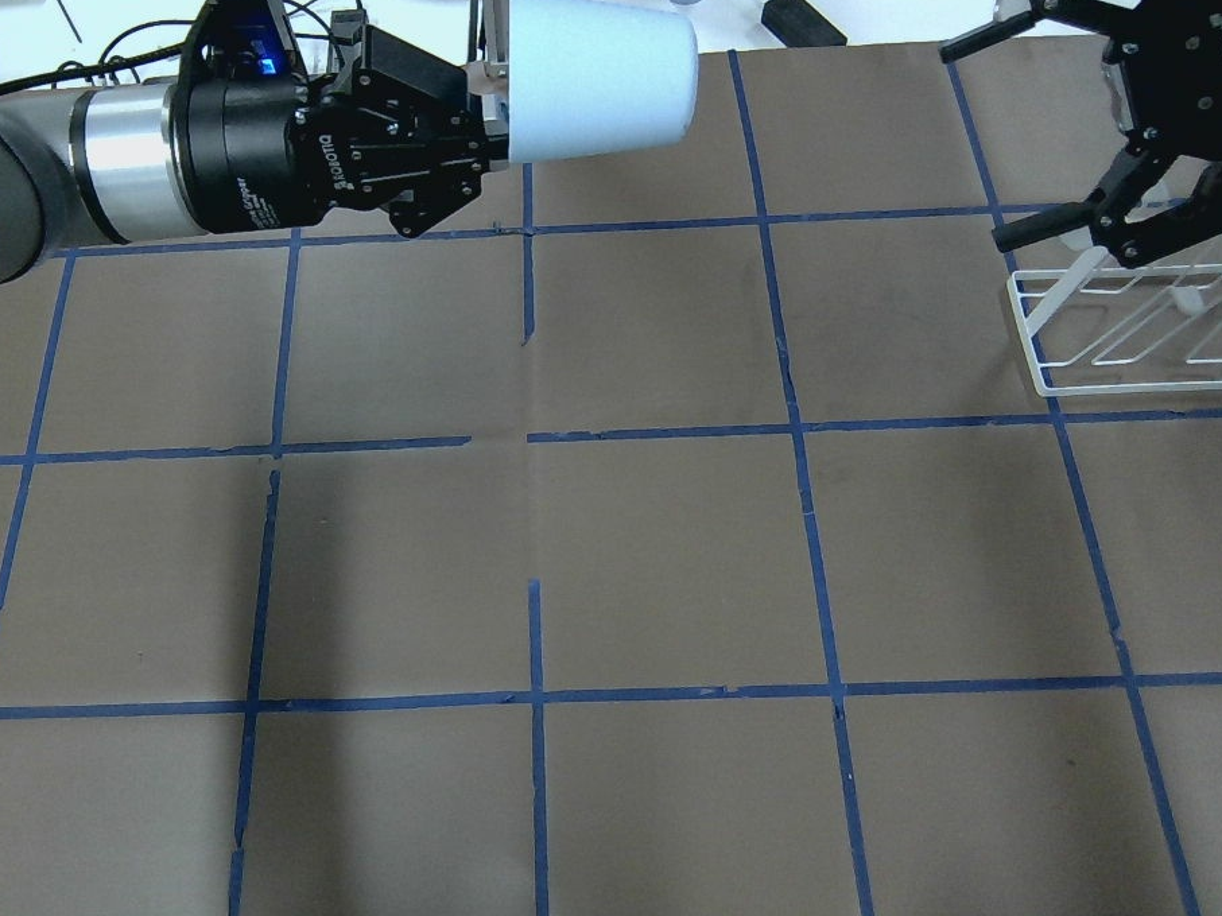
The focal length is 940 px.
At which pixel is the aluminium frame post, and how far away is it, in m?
(496, 28), 1.004 m
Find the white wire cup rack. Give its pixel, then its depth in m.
(1118, 330), 0.868 m
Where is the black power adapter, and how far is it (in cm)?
(794, 22), 115.5 cm
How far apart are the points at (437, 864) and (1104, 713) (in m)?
0.547
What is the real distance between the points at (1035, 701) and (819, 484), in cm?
24.3
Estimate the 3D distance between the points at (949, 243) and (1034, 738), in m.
0.480
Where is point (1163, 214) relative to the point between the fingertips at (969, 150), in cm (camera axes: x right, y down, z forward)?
8.6, 3.2, -0.8
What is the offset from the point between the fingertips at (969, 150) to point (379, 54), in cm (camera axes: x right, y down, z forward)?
-27.4, -3.9, -1.5
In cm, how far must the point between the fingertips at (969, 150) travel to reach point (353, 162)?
29.3
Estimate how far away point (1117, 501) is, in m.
0.830
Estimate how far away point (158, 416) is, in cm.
91.5
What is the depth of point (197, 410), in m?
0.915
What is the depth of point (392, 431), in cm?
89.8
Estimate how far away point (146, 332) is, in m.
0.957
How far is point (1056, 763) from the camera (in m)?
0.745
